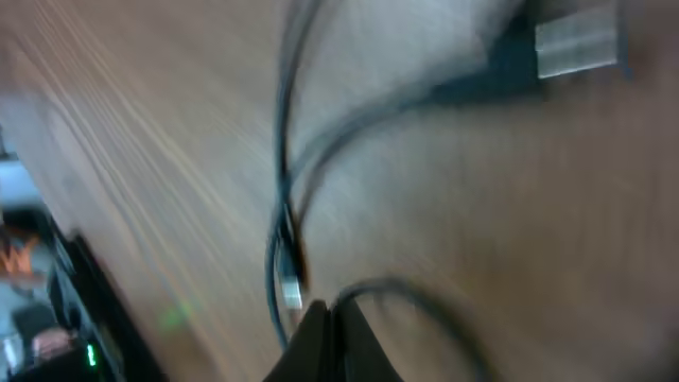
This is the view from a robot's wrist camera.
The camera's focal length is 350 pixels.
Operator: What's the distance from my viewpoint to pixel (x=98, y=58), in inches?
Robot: 9.0 in
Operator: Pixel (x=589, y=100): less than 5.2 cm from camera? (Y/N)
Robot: N
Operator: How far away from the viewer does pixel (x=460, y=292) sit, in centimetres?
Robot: 10.3 cm
